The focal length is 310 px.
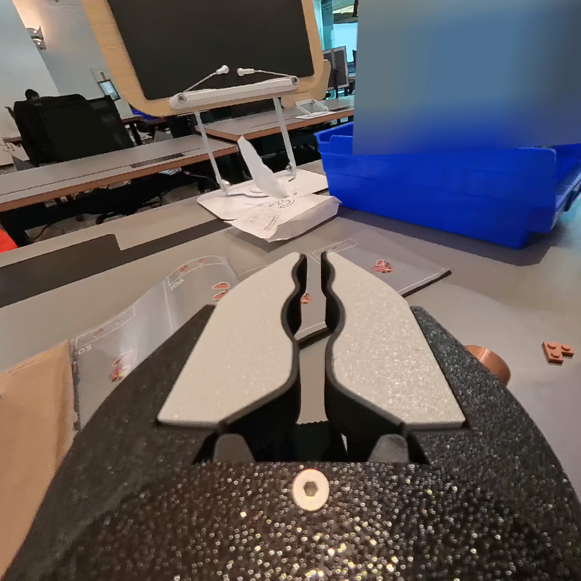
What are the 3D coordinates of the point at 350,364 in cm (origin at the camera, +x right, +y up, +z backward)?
(1.5, -1.8, -7.5)

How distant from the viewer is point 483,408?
2.48 inches

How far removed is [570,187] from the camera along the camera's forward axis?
0.279m

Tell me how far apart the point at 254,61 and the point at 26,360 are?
19.95 inches

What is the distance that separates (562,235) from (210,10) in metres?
0.566

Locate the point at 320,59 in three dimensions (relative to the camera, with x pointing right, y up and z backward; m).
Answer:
(0.057, 0.413, -0.530)

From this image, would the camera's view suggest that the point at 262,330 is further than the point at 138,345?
No

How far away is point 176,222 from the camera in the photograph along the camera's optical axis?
49.6cm

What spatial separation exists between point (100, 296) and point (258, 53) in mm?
443

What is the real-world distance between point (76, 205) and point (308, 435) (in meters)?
1.781

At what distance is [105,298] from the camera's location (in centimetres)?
34.6

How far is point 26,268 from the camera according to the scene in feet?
1.438

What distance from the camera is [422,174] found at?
319mm

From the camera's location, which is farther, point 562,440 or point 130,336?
point 130,336

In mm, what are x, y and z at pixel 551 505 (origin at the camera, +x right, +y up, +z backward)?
(43, -36, -48)

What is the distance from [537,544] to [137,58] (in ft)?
1.958

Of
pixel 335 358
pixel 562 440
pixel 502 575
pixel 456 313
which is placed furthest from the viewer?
pixel 456 313

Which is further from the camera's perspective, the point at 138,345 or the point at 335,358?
the point at 138,345

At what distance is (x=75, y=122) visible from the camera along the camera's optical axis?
2.156 metres

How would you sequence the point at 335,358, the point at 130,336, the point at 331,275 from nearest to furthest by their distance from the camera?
1. the point at 335,358
2. the point at 331,275
3. the point at 130,336

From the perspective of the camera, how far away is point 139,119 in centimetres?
346.5

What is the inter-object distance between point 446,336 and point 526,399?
5.85 inches

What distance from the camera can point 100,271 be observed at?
0.399 meters
